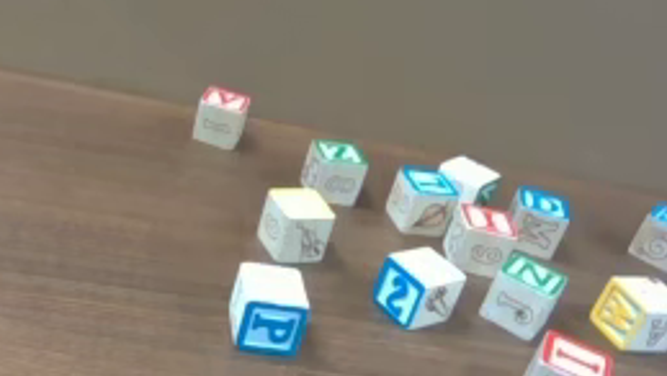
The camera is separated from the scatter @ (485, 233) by 0.505 m.
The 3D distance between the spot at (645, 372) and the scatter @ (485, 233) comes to 0.107 m.
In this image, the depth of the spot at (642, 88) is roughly 0.672 m.
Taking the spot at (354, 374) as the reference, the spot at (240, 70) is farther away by 0.222 m.
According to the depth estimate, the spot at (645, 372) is 0.477 m from the camera.
